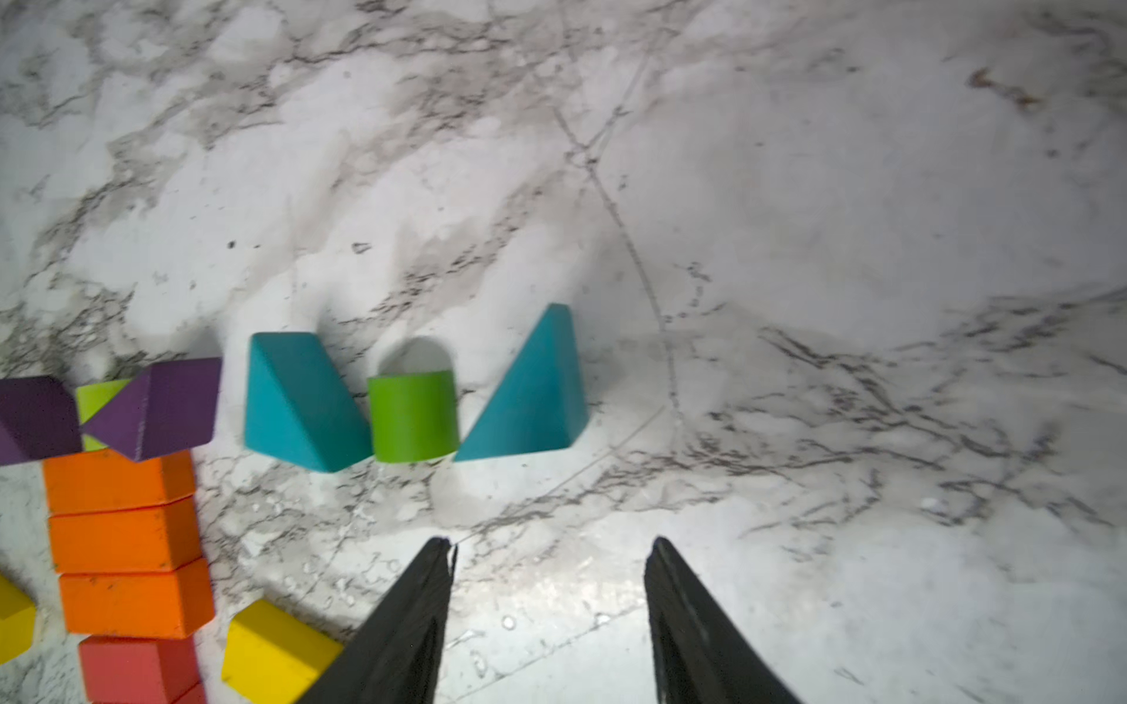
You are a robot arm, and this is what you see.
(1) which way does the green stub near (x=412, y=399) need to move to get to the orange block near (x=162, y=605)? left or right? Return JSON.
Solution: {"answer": "left"}
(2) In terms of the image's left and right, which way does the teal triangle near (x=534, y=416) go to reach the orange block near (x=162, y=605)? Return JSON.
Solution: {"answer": "left"}
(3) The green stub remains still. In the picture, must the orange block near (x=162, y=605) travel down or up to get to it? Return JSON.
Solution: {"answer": "up"}
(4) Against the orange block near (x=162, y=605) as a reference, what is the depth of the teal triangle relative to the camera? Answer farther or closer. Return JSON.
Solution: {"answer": "closer"}
